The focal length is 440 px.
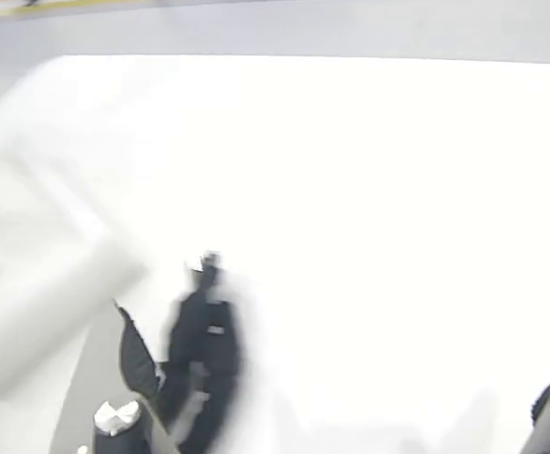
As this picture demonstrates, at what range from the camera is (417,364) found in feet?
0.85

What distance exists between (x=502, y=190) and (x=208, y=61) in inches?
16.70

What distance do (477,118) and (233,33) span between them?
242.4 centimetres

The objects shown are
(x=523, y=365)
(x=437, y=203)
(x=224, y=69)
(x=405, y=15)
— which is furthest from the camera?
(x=405, y=15)

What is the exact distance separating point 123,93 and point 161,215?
261 millimetres

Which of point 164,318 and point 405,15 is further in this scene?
point 405,15

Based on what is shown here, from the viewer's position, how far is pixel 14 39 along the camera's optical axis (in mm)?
3784

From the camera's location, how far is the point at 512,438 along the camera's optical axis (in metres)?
0.21

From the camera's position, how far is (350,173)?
0.39 meters

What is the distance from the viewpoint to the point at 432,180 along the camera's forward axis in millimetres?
348

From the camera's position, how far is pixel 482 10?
6.347ft

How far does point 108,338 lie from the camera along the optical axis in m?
0.10

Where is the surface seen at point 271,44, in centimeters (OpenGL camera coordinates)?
(-0.7, 92.5, -235.5)

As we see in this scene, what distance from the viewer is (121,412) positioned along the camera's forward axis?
87 millimetres

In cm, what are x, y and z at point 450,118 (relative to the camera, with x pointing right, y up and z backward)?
(15.9, 10.0, -38.8)

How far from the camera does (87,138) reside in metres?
0.57

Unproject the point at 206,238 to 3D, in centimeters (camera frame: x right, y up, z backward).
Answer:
(-5.8, -1.0, -39.6)

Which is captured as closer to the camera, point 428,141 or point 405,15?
point 428,141

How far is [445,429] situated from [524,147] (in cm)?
23.8

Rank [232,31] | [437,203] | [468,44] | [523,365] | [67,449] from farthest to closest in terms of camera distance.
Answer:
[232,31]
[468,44]
[437,203]
[523,365]
[67,449]

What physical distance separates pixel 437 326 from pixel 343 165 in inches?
7.07

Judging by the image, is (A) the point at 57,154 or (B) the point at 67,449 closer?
(B) the point at 67,449
